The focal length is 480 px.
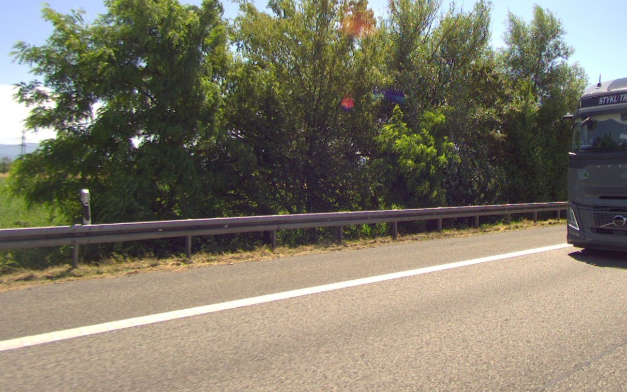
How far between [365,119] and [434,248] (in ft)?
21.8

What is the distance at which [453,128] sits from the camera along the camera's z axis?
1968cm

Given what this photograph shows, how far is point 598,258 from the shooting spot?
9.32m

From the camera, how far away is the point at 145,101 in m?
12.4

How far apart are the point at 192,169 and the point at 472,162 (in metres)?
16.2

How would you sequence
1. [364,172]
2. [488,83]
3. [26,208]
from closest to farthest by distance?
[26,208] < [364,172] < [488,83]

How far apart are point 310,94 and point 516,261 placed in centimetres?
836

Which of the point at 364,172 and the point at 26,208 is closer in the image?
the point at 26,208

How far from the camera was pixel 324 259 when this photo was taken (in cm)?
941

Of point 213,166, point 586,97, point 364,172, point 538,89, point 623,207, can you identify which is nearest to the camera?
point 623,207

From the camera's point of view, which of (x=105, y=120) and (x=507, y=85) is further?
(x=507, y=85)

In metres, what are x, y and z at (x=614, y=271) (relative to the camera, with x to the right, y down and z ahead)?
(5.09, 1.23, 7.93)

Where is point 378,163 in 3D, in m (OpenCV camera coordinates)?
(2.26, -1.08, 16.45)

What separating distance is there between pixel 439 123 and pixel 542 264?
9.36 m

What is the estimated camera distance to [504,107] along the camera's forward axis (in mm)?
21893

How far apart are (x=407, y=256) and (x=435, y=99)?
1211 centimetres

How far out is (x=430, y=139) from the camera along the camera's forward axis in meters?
16.8

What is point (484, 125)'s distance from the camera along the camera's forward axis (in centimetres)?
2167

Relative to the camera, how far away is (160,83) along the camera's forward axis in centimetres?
1219

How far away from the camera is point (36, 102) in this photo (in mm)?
10928

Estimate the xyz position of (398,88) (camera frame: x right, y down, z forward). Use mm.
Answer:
(3250, -3930, 17973)

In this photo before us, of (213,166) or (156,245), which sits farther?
(213,166)

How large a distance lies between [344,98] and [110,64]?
31.9ft
